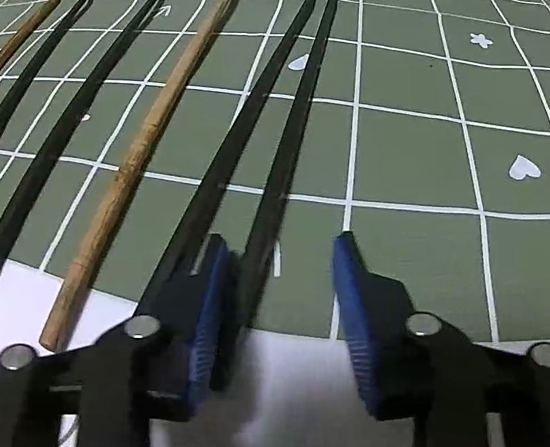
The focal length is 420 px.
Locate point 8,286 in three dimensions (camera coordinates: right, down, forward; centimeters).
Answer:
(-9.1, 2.6, 12.4)

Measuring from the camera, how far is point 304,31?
0.204 metres

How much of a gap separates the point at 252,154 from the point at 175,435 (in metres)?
0.102

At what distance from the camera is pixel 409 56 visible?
0.192m

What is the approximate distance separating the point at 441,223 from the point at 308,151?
0.184 ft

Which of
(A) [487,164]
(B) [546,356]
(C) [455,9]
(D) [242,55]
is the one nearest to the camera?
(B) [546,356]

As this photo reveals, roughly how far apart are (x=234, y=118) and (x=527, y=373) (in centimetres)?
13.9

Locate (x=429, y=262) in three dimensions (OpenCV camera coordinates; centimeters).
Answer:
(4.9, 1.4, 12.9)

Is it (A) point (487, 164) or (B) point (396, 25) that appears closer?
(A) point (487, 164)

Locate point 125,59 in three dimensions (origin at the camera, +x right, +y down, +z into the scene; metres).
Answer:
(-0.078, -0.082, 0.195)

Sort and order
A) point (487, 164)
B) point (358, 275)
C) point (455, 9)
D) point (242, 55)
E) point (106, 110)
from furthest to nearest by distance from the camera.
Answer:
1. point (455, 9)
2. point (242, 55)
3. point (106, 110)
4. point (487, 164)
5. point (358, 275)

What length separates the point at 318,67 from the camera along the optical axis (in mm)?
185

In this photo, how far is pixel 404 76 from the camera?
0.598 ft

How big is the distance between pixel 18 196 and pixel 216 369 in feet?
0.340

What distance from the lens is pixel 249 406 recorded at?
0.348 ft

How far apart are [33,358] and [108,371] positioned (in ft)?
0.056

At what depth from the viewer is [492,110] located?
6.62 inches

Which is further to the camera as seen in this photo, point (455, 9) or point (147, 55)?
point (455, 9)

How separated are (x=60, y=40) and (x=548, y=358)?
0.882ft

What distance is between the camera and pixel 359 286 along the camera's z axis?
0.099m

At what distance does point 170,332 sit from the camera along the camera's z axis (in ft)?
0.275

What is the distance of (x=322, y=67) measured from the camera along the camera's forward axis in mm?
186
